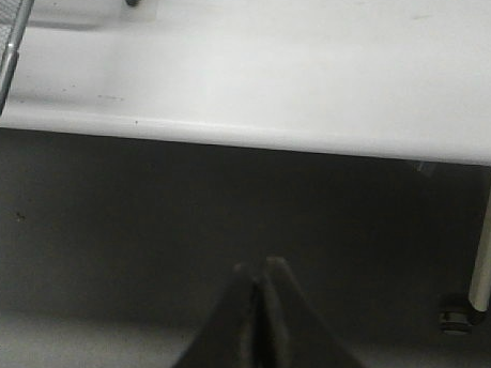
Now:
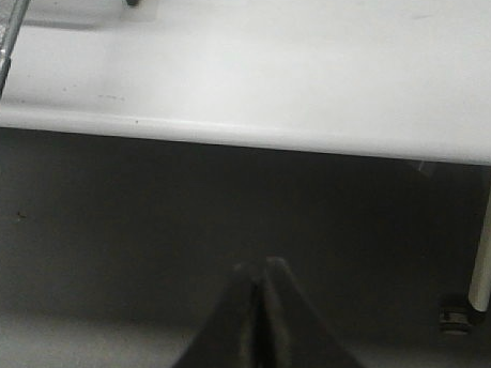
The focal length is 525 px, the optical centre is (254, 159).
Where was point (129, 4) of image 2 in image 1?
[129, 5]
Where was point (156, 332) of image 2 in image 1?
[156, 332]
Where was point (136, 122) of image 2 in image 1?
[136, 122]
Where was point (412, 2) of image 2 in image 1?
[412, 2]
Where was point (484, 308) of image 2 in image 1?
[484, 308]
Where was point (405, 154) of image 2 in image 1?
[406, 154]
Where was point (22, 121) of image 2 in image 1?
[22, 121]
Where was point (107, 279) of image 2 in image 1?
[106, 280]
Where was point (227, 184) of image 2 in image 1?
[226, 184]
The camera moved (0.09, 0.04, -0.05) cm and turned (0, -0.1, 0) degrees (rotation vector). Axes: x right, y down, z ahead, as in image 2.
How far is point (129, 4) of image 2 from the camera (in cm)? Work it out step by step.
In image 1: (129, 5)
Lens distortion: small
With the camera's turn undone = (129, 5) rotated by (0, 0.1, 0) degrees = (130, 5)
Disparity in x = 130 - 129 = 1 px, too small to triangulate
Depth ≈ 44.7 cm
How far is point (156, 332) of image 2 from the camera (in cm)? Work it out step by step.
In image 1: (156, 332)
Lens distortion: small
With the camera's turn undone = (156, 332) rotated by (0, 0.1, 0) degrees = (157, 332)
Disparity in x = 157 - 156 = 1 px, too small to triangulate
Depth ≈ 103.3 cm
